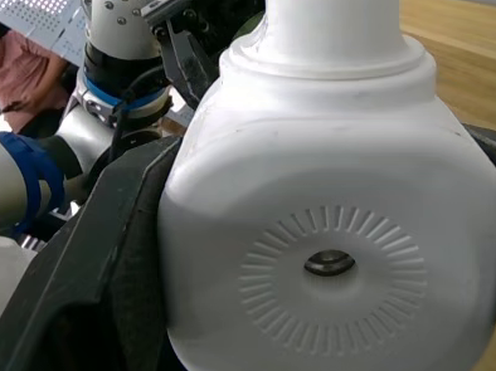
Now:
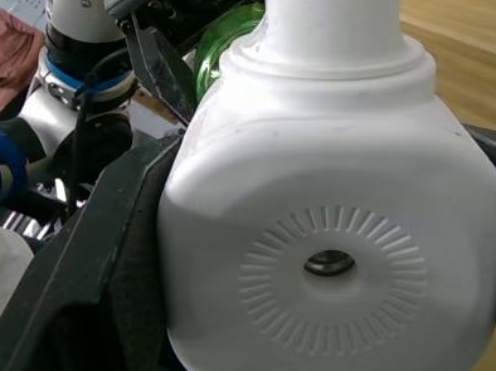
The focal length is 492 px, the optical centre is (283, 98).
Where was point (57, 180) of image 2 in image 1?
hidden
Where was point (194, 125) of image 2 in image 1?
on the gripper
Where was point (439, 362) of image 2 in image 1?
on the gripper
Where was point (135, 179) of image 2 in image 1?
on the gripper
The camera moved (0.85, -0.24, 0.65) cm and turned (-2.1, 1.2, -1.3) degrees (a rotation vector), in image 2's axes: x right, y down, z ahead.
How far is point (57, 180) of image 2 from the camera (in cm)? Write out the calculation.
Match in image 1: hidden, so can't triangulate
Estimated depth ≈ 37.2 cm
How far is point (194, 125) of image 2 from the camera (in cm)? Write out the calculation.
Match in image 1: it moves with the camera, so can't triangulate
Estimated depth ≈ 8.3 cm
